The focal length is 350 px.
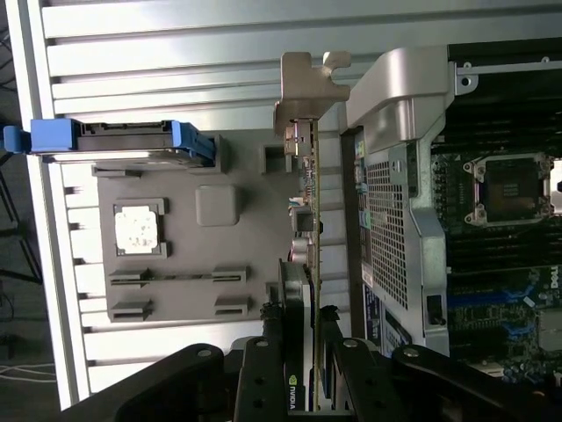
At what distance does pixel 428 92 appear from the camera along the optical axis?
0.213m

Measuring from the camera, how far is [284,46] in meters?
0.373

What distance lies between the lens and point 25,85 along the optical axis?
37.3 cm

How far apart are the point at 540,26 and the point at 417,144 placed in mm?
287

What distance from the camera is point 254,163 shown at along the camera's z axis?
0.379m

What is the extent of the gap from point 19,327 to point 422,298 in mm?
1516

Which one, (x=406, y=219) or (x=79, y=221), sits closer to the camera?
(x=406, y=219)

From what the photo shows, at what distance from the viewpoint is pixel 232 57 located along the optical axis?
14.71 inches

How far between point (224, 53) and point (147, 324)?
316mm

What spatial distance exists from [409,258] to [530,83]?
168mm

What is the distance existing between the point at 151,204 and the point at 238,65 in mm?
177

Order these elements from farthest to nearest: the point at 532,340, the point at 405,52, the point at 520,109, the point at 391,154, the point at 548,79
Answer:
the point at 532,340
the point at 520,109
the point at 548,79
the point at 391,154
the point at 405,52

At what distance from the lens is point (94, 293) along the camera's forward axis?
1.293 feet

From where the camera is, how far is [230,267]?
0.381 m

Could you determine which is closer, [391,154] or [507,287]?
[391,154]

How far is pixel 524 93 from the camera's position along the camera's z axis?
31.2 centimetres

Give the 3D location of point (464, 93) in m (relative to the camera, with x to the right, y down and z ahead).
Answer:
(0.117, -0.077, 0.217)

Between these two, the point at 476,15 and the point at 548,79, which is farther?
the point at 476,15

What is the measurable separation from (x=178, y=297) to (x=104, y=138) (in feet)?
0.706

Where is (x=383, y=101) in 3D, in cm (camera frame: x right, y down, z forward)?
(6.8, -7.5, 22.7)

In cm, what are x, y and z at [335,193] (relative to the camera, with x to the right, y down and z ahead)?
(6.1, -2.4, 38.7)

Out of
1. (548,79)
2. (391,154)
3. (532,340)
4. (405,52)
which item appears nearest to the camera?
(405,52)

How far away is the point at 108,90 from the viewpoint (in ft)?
1.236
